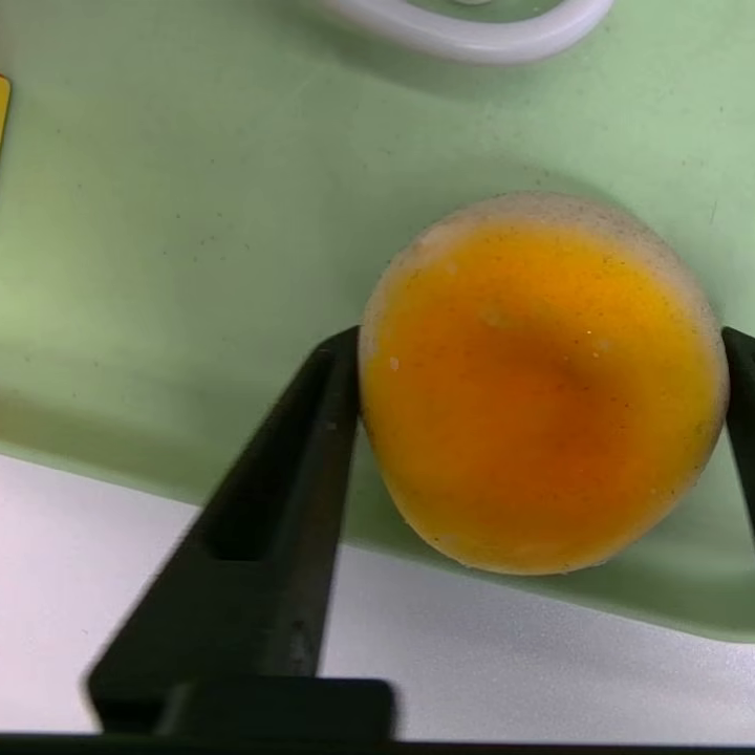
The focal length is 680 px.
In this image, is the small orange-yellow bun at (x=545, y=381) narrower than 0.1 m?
yep
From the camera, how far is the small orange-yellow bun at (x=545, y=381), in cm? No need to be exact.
roughly 10 cm
